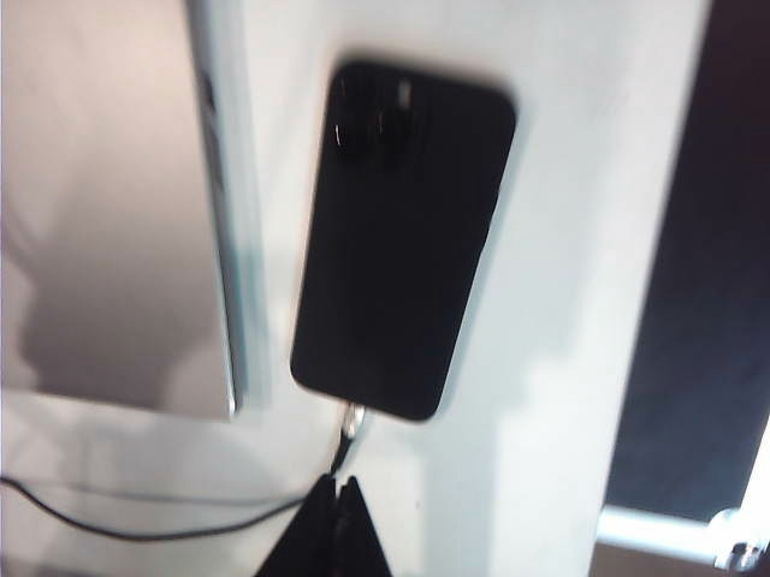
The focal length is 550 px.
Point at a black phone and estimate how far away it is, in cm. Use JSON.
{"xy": [415, 143], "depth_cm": 22.2}
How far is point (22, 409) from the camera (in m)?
0.352
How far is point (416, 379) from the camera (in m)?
0.266
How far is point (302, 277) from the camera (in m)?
0.271
